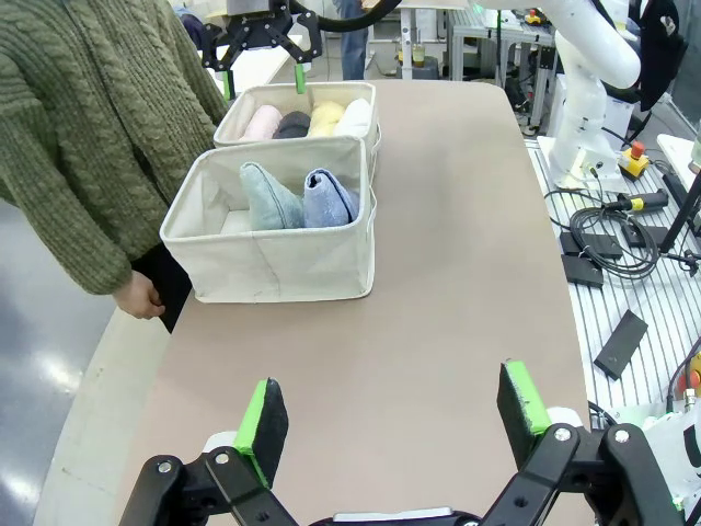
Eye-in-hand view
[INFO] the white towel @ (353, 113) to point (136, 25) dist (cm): 44.1
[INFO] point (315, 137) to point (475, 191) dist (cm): 31.2
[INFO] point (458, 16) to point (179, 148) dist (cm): 213.0
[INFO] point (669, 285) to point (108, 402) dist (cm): 199.4
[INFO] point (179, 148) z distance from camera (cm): 64.3
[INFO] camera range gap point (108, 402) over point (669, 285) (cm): 75.5
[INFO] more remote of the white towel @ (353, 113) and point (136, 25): white towel @ (353, 113)
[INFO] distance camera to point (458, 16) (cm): 201.5
